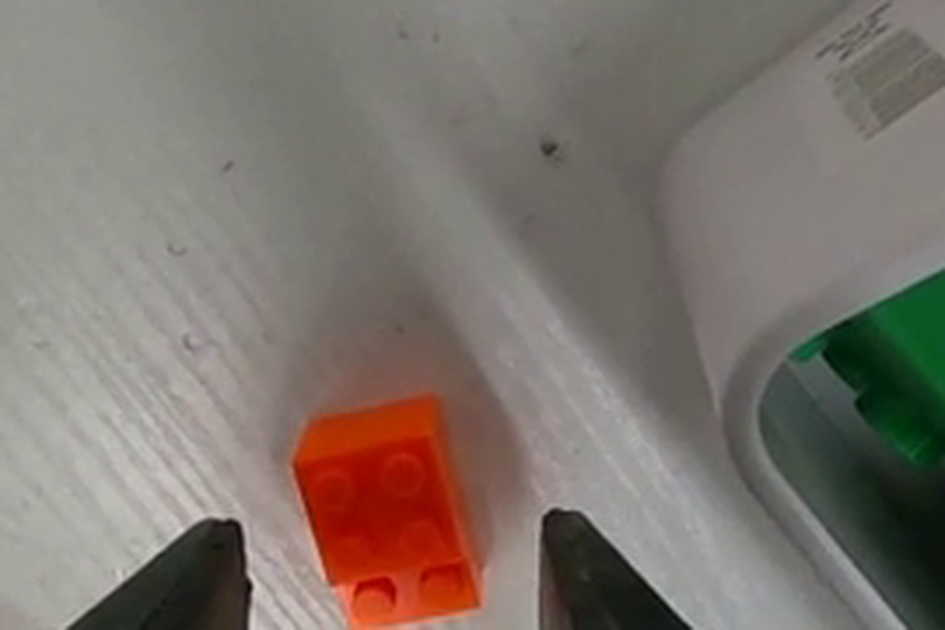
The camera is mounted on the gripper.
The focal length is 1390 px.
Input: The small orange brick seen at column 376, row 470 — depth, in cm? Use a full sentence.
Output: The small orange brick seen at column 376, row 470 has a depth from the camera of 15.2 centimeters.
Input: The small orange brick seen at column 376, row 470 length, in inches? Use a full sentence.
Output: Lengthwise, the small orange brick seen at column 376, row 470 comes in at around 1.0 inches.
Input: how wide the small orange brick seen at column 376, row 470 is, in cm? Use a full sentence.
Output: The estimated width of the small orange brick seen at column 376, row 470 is 1.7 centimeters.
